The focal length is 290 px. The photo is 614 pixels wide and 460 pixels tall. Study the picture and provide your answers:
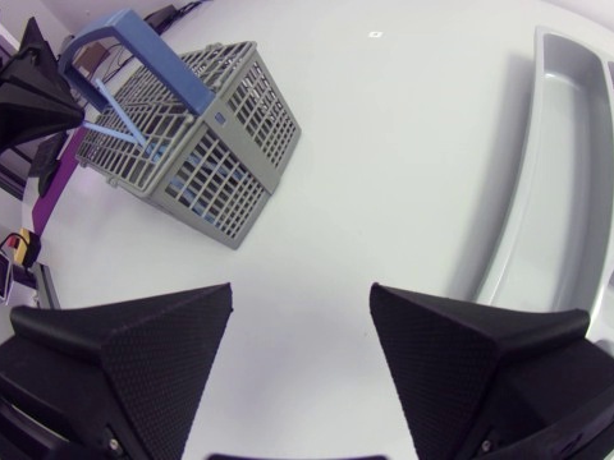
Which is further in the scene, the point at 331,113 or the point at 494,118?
the point at 331,113

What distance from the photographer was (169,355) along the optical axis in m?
0.06

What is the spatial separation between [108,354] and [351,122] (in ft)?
0.94

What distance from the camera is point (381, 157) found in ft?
0.83

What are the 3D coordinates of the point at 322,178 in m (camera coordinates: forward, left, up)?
(0.265, -0.015, 0.048)

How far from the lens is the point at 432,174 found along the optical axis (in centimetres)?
22.8

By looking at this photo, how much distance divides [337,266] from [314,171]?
3.78 inches

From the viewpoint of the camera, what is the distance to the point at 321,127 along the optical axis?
29.1cm

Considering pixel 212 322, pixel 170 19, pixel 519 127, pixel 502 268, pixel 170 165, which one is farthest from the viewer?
pixel 170 19

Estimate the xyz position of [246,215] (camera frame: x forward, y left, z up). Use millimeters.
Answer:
(260, 55, 13)

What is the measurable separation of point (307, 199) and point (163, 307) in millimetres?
207

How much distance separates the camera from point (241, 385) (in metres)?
0.21

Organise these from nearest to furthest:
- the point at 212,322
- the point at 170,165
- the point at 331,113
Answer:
1. the point at 212,322
2. the point at 170,165
3. the point at 331,113

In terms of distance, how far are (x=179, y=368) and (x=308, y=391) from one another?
159 mm

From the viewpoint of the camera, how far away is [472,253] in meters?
0.19

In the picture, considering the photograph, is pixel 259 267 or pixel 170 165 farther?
pixel 259 267

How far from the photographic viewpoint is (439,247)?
0.20 m

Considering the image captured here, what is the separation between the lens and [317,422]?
18.4cm

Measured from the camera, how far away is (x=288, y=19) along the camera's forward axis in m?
0.43

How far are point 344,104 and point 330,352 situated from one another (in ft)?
0.81

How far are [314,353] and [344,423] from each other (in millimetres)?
61

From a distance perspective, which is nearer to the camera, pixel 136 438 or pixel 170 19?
pixel 136 438

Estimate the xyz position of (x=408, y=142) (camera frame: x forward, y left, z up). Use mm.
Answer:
(248, -94, 80)
